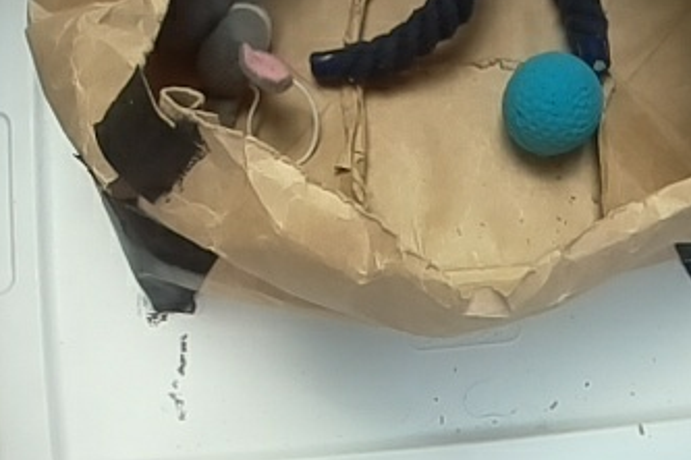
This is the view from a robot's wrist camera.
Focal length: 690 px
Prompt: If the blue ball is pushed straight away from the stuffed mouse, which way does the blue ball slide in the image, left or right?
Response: right

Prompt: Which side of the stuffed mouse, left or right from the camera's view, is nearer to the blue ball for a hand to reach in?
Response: right

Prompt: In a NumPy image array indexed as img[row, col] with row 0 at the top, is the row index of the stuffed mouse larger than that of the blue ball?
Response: no

